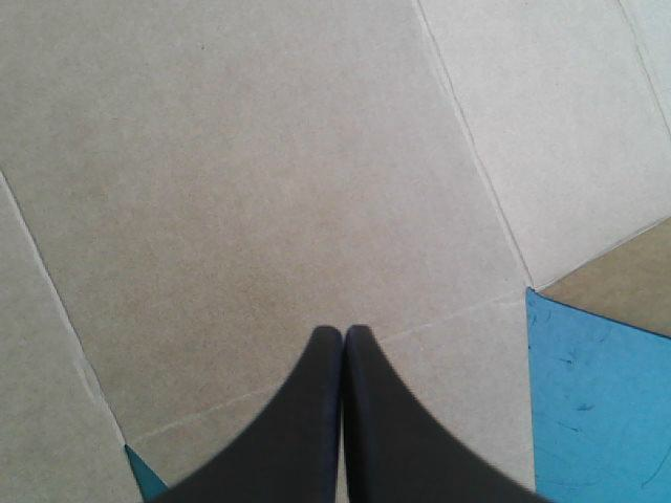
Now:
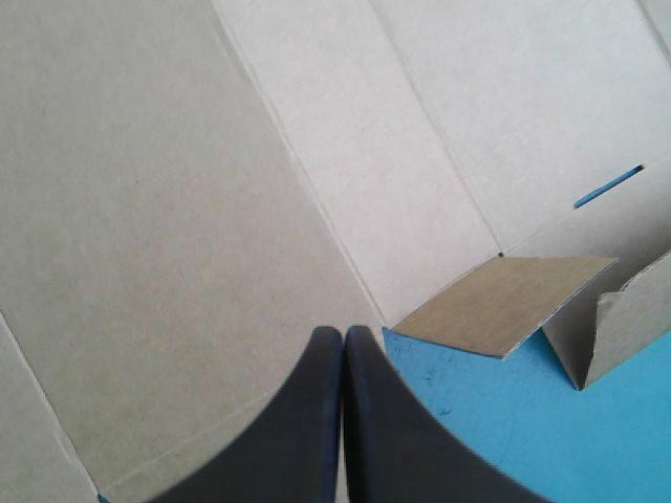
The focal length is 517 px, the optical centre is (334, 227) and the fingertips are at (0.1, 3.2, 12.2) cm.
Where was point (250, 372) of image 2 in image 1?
[333, 322]
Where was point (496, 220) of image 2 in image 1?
out of view
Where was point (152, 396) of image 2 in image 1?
[204, 335]
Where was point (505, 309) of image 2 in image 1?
out of view
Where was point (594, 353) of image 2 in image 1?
out of view
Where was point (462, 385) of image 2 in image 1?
[615, 374]
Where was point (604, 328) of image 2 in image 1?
out of view
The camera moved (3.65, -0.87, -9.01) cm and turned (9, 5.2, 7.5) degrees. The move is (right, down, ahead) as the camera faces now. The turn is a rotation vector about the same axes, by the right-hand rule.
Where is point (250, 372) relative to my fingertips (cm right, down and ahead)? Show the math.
In image 1: (333, 322)
Lens distortion: small
Corrected for the turn = (333, 322) rotated by (-9, -5.2, -7.5) degrees = (303, 412)
Parallax in x = 303 - 250 = 53 px
Pixels from centre = 303 - 334 = -31 px
Depth = (focal length * move right - pixels from centre * move ahead) / parallax = (517 * 3.65 - (-31) * (-9.01)) / 53 = (1887.05 - 279.31) / 53 = 1607.74 / 53 = 30.3 cm
Right of the camera = (x - centre x) * depth / focal length = (250 - 334) * 30.3 / 517 = -4.9 cm
Down from the camera = (y - centre y) * depth / focal length = (372 - 227) * 30.3 / 517 = 8.5 cm
Offset = (right, down, depth) - fingertips = (-4.9, 8.5, 30.3) - (0.1, 3.2, 12.2) = (-5.0, 5.3, 18.1) cm
Would the fingertips close on that exact spot? no
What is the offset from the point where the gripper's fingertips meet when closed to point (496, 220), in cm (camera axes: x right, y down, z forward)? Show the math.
In image 1: out of view, so can't triangulate
Estimated depth ~ 34.1 cm
Right of the camera = (x - centre x) * depth / focal length = (496 - 334) * 34.1 / 517 = 10.7 cm
Down from the camera = (y - centre y) * depth / focal length = (220 - 227) * 34.1 / 517 = -0.5 cm
Offset = (right, down, depth) - fingertips = (10.7, -0.5, 34.1) - (0.1, 3.2, 12.2) = (10.6, -3.7, 21.9) cm
Would the fingertips close on that exact spot? no
